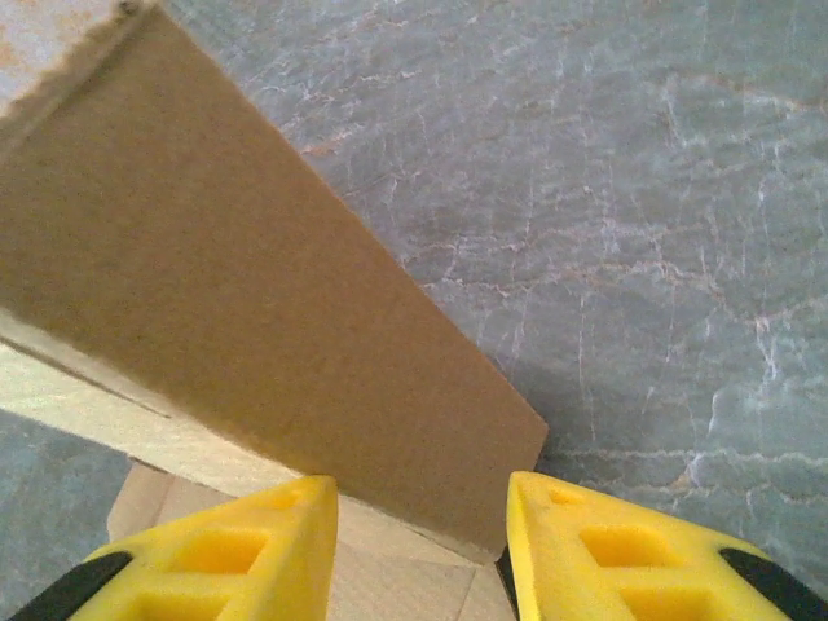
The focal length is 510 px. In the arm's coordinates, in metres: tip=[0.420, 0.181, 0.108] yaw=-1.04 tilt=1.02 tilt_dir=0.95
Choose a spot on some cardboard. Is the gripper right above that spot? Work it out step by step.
Cardboard: pixel (205, 320)
Where the gripper would land: (575, 515)
Offset right in the image: about -0.008 m
Offset up in the image: about 0.022 m
Image right, in the arm's axes = (cos(yaw), sin(yaw)) = (cos(-1.04), sin(-1.04)) = (0.506, -0.862)
Image up, in the arm's axes = (-sin(yaw), cos(yaw)) = (0.862, 0.506)
Move = offset right * image right + offset up * image up = -0.008 * (0.506, -0.862) + 0.022 * (0.862, 0.506) = (0.015, 0.018) m
Target = tip + move = (0.420, 0.181) + (0.015, 0.018) = (0.435, 0.199) m
Length of the move = sqrt(0.015^2 + 0.018^2) = 0.023 m
Lined up (within 0.02 m)? 0.023 >= 0.02, so no
